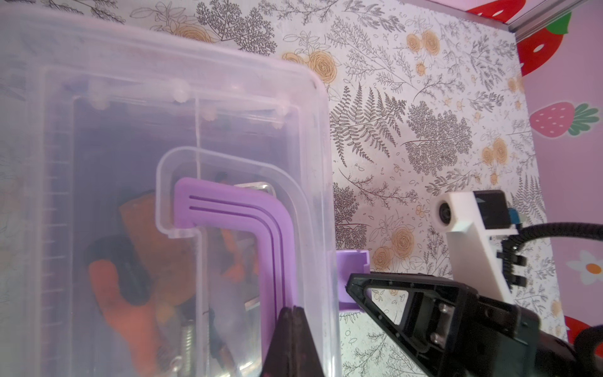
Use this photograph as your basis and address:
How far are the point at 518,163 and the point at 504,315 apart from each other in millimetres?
416

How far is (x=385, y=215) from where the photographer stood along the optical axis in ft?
0.921

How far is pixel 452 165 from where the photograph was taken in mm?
334

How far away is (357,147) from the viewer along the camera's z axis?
27.4cm

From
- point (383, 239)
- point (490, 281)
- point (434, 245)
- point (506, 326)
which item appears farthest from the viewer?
point (434, 245)

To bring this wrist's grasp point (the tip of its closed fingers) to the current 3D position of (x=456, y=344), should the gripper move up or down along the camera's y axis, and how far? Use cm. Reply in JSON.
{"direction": "down", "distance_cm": 4.3}

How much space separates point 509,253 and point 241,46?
315 mm

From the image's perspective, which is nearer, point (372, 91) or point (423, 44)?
point (372, 91)

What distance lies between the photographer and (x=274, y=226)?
0.331 feet

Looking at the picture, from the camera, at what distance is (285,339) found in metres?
0.073

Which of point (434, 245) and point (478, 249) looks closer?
point (478, 249)

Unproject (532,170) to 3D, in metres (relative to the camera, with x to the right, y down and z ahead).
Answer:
(0.470, -0.052, 0.413)

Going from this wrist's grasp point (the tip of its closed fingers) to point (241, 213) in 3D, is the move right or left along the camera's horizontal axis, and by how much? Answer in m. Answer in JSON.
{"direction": "left", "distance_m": 0.024}

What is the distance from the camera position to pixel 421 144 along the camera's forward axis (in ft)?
1.033

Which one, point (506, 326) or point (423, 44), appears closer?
point (506, 326)

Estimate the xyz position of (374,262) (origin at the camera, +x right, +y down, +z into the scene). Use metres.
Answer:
(0.104, 0.077, 0.269)

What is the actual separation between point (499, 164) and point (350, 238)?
34.0 cm

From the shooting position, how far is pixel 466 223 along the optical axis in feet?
0.567

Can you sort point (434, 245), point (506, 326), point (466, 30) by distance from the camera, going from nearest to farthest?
point (506, 326) → point (434, 245) → point (466, 30)

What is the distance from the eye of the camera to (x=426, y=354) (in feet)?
0.489

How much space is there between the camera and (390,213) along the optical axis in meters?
0.284

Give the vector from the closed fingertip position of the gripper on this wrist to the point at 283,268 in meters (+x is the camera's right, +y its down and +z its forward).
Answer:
(-0.004, -0.020, 0.006)

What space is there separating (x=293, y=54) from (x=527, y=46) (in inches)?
22.95

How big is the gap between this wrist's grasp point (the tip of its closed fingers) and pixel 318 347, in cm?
13.8

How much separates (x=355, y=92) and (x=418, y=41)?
6.26 inches

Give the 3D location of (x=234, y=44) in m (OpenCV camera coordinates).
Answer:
(-0.063, -0.155, 0.228)

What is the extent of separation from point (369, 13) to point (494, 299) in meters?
0.349
